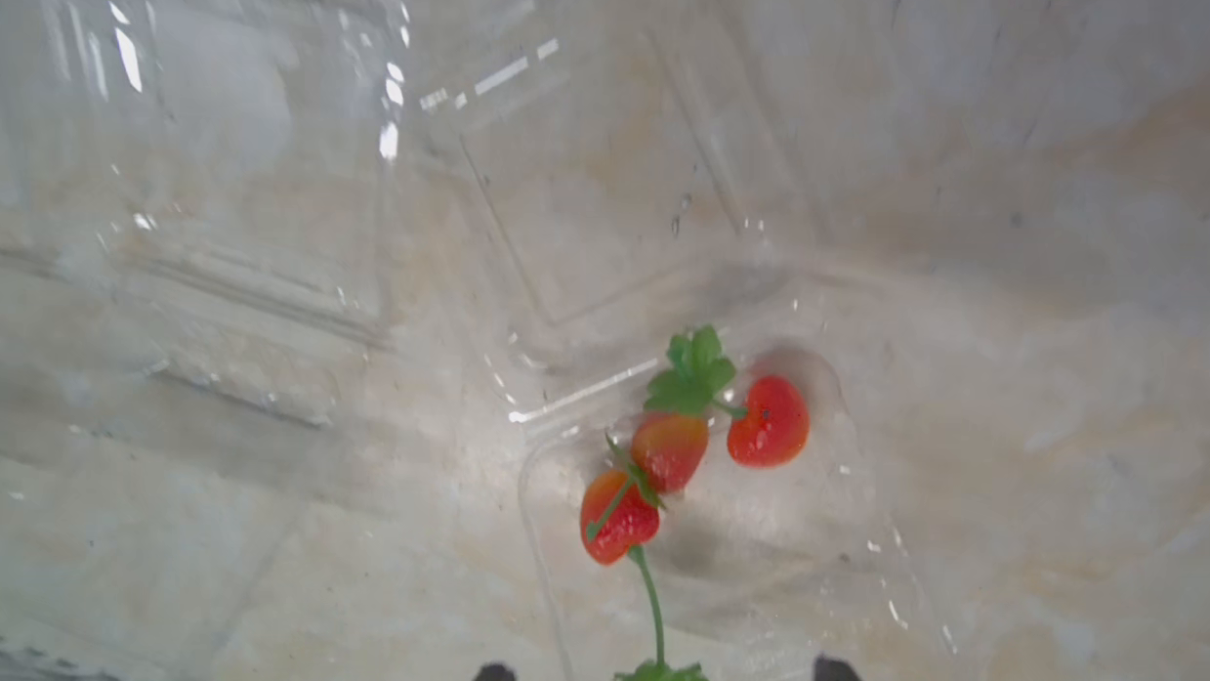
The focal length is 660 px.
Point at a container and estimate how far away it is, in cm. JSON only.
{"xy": [631, 224], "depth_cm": 19.5}
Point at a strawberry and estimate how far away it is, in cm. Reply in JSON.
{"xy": [768, 435], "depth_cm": 18.8}
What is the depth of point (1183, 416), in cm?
18.5
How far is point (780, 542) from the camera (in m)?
0.21
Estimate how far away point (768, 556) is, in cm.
20.9
